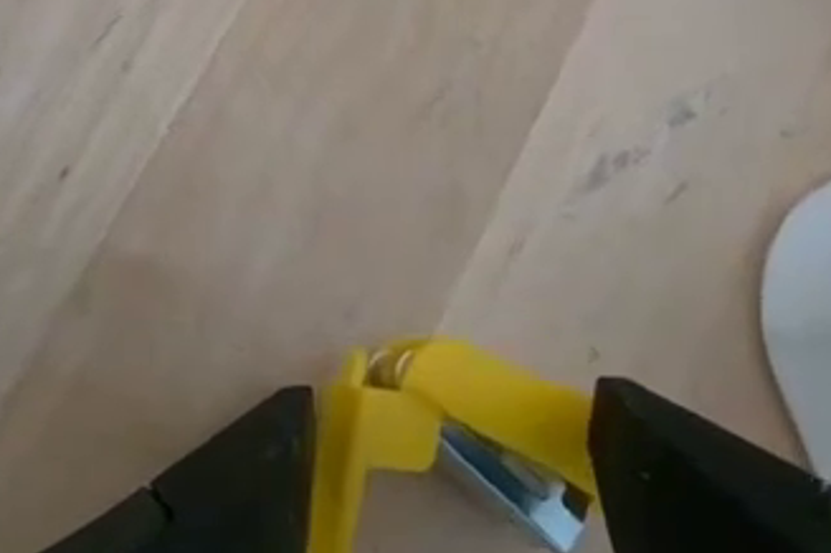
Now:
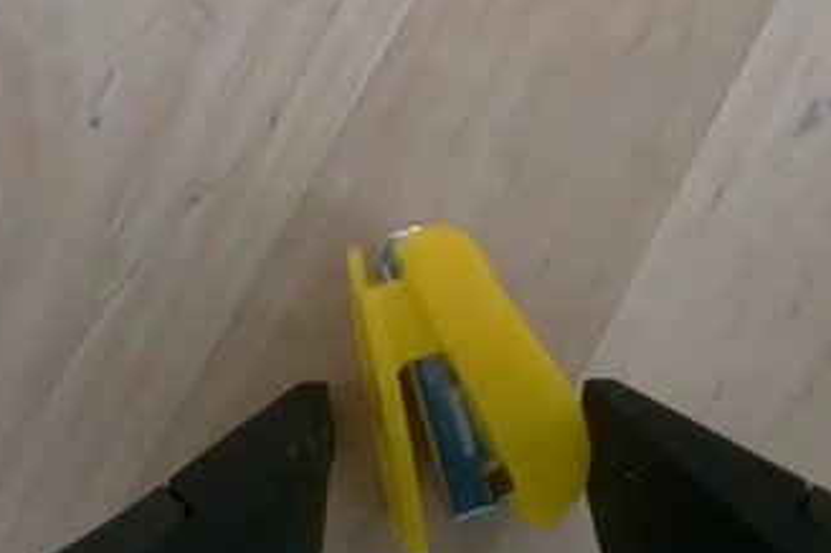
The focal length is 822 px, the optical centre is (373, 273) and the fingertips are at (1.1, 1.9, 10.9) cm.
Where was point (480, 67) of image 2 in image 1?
[281, 122]
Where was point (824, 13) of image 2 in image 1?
[607, 77]
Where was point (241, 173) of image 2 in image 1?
[28, 229]
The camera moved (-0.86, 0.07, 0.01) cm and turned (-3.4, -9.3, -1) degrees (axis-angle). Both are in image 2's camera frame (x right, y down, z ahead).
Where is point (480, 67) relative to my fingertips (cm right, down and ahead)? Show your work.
Match in image 1: (281, 122)
Lens distortion: small
Without the rotation = (281, 122) rotated by (3.4, 9.3, 1) degrees = (418, 71)
Disparity in x = 418 - 480 = -62 px
Pixels from centre = 418 - 373 = 45 px
Depth = (focal length * move right - pixels from centre * move ahead) / disparity = (822 * (-0.86) - 45 * 0.01) / (-62) = (-706.92 - 0.45) / (-62) = -707.37 / (-62) = 11.4 cm
Right of the camera = (x - centre x) * depth / focal length = (480 - 373) * 11.4 / 822 = 1.5 cm
Down from the camera = (y - centre y) * depth / focal length = (67 - 273) * 11.4 / 822 = -2.9 cm
From the fingertips = (right, down, depth) - fingertips = (1.5, -2.9, 11.4) - (1.1, 1.9, 10.9) = (0.4, -4.8, 0.5) cm
Would the fingertips close on that exact spot? no
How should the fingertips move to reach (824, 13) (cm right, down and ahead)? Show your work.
Match in image 1: (607, 77)
Lens distortion: small
Without the rotation = (607, 77) rotated by (3.4, 9.3, 1) degrees = (769, 16)
Disparity in x = 769 - 824 = -55 px
Pixels from centre = 769 - 373 = 396 px
Depth = (focal length * move right - pixels from centre * move ahead) / disparity = (822 * (-0.86) - 396 * 0.01) / (-55) = (-706.92 - 3.96) / (-55) = -710.88 / (-55) = 12.9 cm
Right of the camera = (x - centre x) * depth / focal length = (824 - 373) * 12.9 / 822 = 7.1 cm
Down from the camera = (y - centre y) * depth / focal length = (13 - 273) * 12.9 / 822 = -4.1 cm
From the fingertips = (right, down, depth) - fingertips = (7.1, -4.1, 12.9) - (1.1, 1.9, 10.9) = (6.0, -6.0, 2.0) cm
Would the fingertips close on that exact spot? no
